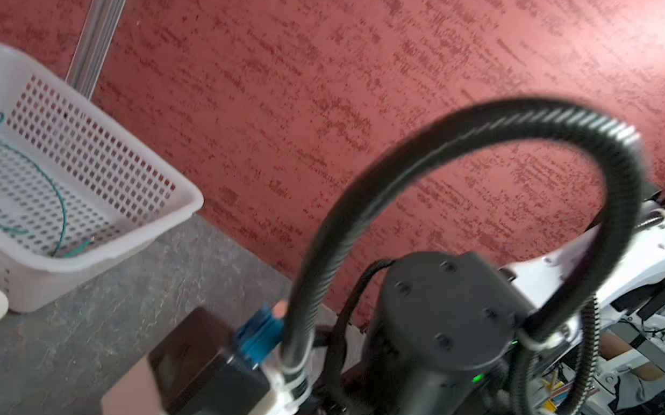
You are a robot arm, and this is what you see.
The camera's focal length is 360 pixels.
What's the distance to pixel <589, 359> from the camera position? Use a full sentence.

Pixel <589, 359> sits 20.7 centimetres from the camera.

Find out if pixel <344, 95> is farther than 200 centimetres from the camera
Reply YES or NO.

NO.

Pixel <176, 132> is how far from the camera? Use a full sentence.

Pixel <176, 132> sits 72.2 centimetres from the camera.

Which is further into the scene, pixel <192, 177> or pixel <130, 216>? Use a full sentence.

Between pixel <130, 216> and pixel <192, 177>, the one that lies farther from the camera is pixel <192, 177>.

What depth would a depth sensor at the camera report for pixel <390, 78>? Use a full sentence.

From the viewpoint of this photo, pixel <390, 78> is 64.8 centimetres away.

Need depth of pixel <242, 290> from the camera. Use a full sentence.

Pixel <242, 290> lies at roughly 58.7 centimetres from the camera.

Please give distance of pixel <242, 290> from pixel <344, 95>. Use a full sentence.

Pixel <242, 290> and pixel <344, 95> sit about 36.7 centimetres from each other.

